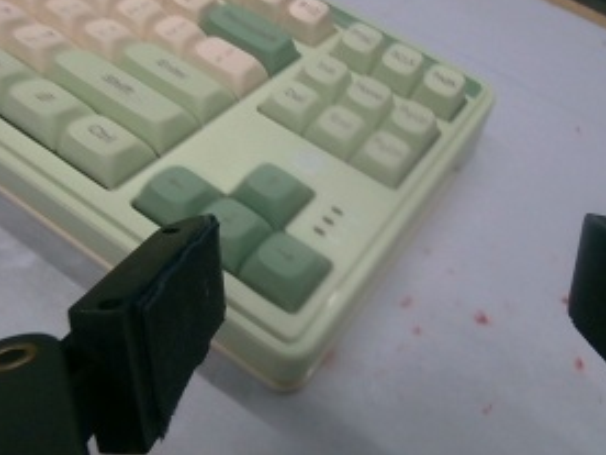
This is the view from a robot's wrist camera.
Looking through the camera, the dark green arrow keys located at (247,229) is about 13.3 cm away.
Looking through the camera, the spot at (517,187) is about 21.0 cm away.
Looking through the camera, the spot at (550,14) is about 34.5 cm away.
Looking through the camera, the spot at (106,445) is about 7.2 cm away.
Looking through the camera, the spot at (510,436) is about 13.6 cm away.
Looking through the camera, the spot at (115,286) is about 7.4 cm away.
